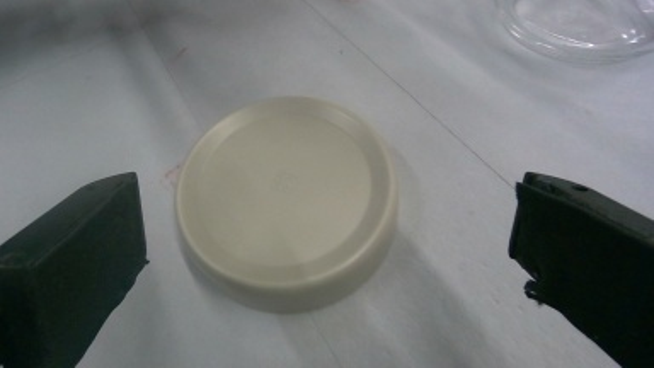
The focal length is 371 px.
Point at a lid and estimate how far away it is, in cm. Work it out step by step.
Pixel: (287, 200)
Endpoints: (175, 204), (397, 204)
Size in the image = 397 − 175 = 222 px
Real size ≈ 7.8 cm
Distance = focal length × real size ÷ size in the image = 371 × 7.8 ÷ 222 = 13.0 cm
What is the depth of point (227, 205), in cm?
13.2
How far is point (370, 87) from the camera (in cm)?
18.1
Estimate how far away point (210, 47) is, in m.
0.211
